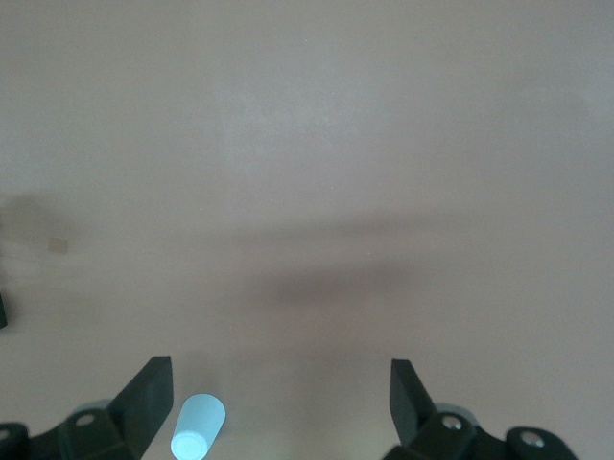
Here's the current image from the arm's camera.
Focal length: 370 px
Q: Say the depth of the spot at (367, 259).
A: It's roughly 58.9 cm from the lens.
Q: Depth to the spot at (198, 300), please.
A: Close to 60.0 cm.
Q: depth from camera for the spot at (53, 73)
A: I'd say 53.8 cm.
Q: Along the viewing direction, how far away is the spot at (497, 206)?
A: Roughly 57.6 cm from the viewpoint.
